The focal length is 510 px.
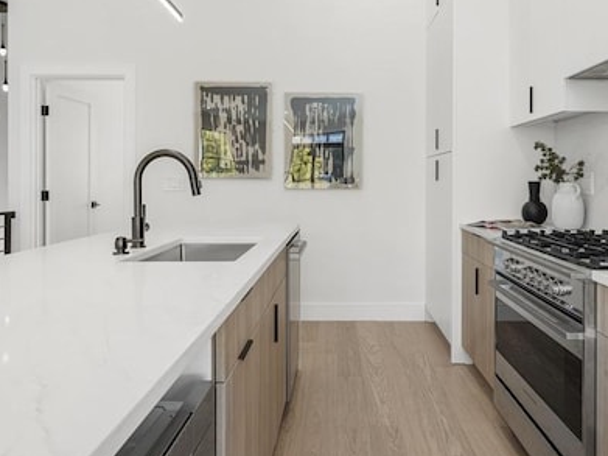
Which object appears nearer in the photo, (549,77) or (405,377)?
(549,77)

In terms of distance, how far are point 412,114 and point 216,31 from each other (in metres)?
1.75

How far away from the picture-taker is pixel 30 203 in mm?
4366

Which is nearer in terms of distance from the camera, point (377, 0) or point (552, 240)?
point (552, 240)

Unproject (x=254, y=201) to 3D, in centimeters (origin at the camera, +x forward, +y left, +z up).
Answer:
(423, 40, 23)

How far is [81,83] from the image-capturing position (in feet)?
16.3

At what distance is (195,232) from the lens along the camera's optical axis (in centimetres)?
259

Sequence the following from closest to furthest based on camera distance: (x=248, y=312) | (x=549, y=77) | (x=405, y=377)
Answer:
(x=248, y=312)
(x=549, y=77)
(x=405, y=377)

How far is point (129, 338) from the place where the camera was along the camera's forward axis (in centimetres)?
89

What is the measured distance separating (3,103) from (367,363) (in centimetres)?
552

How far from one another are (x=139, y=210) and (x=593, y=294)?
64.8 inches

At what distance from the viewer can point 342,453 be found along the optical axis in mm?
2250

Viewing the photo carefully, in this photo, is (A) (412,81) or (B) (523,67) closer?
(B) (523,67)

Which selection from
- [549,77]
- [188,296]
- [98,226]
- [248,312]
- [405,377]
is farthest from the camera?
[98,226]

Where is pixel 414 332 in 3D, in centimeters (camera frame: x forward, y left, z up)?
(391, -85, -78)

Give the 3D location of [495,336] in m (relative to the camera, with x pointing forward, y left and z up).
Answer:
(2.46, -0.93, -0.52)

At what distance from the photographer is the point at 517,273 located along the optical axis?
2.11 m

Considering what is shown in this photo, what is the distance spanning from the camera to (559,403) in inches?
68.2

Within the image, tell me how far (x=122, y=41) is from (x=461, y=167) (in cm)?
292

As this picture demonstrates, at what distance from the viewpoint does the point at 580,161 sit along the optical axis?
2742 mm

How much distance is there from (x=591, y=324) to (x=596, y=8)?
1.33 m

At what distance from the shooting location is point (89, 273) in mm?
1506

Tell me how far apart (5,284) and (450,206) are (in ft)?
8.45
